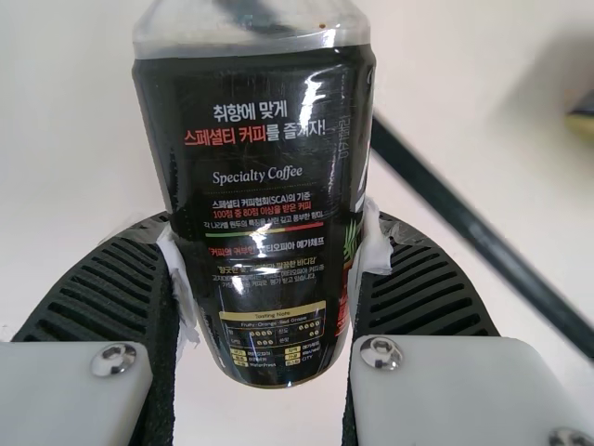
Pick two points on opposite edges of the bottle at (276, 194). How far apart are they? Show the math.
Actual span ~ 5.2 cm
Edges: (162, 194), (364, 194)
Span in pixels = 364 - 162 = 202 px
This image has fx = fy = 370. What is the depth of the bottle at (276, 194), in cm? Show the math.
Distance = focal length * actual span / span in pixels = 370 * 5.2 / 202 = 9.5 cm
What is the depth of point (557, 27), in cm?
19.9
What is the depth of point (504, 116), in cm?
21.6
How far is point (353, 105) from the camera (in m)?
0.08
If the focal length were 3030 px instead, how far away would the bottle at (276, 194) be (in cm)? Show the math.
Distance = focal length * actual span / span in pixels = 3030 * 5.2 / 202 = 78.0 cm
